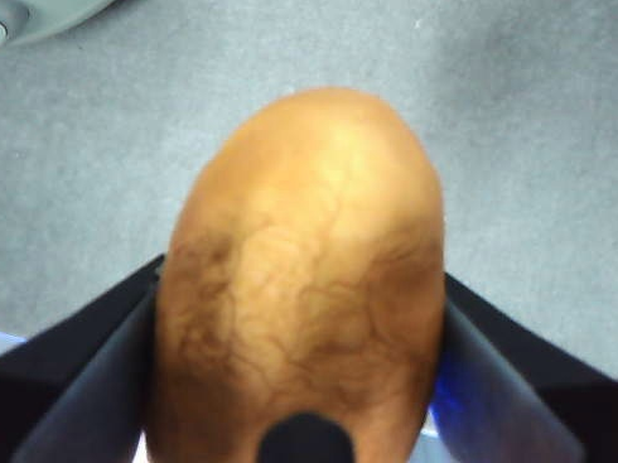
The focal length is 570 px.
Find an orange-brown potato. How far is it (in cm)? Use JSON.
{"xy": [302, 299], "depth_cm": 8.5}
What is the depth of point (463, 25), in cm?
30.8
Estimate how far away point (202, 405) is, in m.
0.09
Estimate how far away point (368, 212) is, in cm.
8.9
